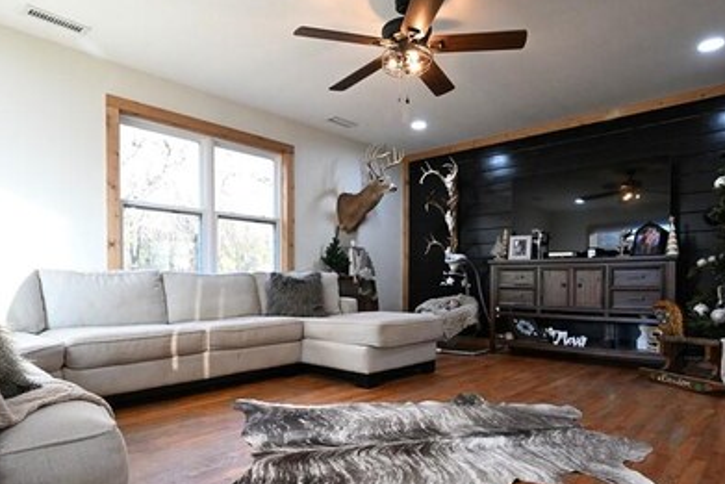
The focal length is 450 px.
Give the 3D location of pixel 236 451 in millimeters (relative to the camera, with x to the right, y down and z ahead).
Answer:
(-580, 978, 1997)

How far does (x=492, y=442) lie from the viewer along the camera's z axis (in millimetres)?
2061

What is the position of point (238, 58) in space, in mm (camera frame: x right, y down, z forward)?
(-972, -1420, 3731)

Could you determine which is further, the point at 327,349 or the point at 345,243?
the point at 345,243

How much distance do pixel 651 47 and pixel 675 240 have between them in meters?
1.65

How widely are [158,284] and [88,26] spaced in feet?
6.10

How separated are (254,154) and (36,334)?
107 inches

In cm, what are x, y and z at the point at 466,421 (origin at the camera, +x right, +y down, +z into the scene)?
(57, 99, 235)

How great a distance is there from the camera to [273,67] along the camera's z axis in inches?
153

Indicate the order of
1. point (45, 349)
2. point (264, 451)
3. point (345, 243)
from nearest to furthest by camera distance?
point (264, 451) → point (45, 349) → point (345, 243)

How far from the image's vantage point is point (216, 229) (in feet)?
14.6

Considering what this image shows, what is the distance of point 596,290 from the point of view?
4294mm

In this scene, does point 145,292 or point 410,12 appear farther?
point 145,292

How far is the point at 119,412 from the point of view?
2650mm

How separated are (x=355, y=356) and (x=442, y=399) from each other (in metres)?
0.73

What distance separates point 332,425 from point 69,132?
3060mm

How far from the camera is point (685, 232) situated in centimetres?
420

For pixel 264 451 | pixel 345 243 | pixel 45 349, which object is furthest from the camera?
pixel 345 243

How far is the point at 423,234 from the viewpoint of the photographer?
20.5 ft

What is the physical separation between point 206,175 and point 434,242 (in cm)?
300

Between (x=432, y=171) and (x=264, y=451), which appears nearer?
(x=264, y=451)

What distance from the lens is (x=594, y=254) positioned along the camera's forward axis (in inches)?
176

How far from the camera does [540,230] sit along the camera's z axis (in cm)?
495
